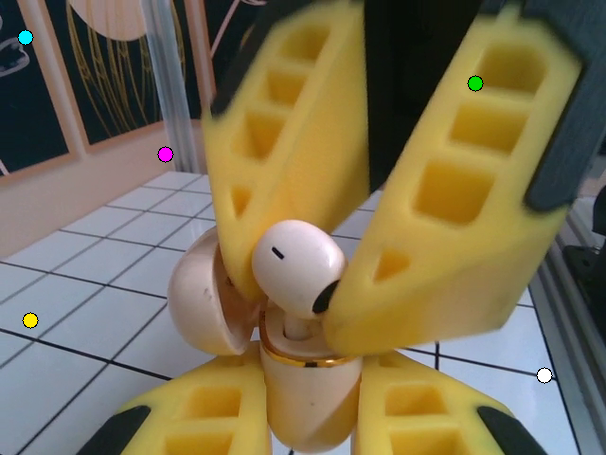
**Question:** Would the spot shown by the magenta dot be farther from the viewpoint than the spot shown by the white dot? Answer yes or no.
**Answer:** yes

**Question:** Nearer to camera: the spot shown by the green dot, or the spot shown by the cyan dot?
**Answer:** the spot shown by the green dot

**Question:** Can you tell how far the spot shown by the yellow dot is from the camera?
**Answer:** 16.6 inches

